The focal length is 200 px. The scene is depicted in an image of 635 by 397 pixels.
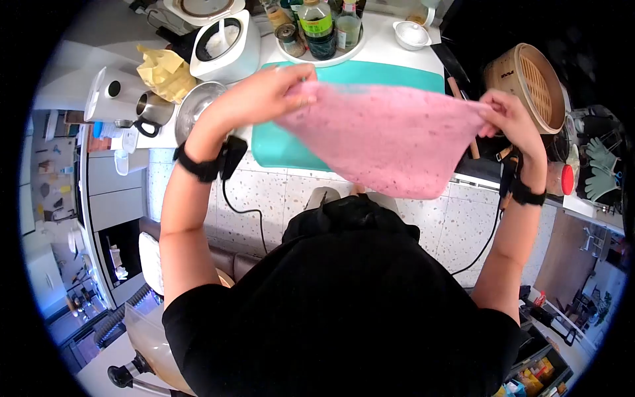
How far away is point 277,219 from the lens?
4.891 feet

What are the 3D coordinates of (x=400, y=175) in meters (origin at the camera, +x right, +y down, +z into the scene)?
(0.164, -0.053, 0.446)

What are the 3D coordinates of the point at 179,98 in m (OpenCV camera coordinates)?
(-0.562, -0.374, 0.537)

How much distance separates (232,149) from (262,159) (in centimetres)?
37.5

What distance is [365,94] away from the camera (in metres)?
0.27

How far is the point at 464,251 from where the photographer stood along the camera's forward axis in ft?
4.70

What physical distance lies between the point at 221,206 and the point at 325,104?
155.9 cm

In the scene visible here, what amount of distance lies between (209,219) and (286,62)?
1497mm

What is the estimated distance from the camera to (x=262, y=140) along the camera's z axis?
594 mm

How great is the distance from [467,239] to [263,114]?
181.1cm

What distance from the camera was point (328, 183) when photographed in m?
1.41

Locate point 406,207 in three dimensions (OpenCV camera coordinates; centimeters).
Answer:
(55.4, 6.6, 138.3)

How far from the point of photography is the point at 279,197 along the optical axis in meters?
1.45

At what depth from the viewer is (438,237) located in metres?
1.42

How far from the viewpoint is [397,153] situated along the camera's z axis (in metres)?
0.40

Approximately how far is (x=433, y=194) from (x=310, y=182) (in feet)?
3.49

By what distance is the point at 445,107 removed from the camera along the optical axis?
0.871ft
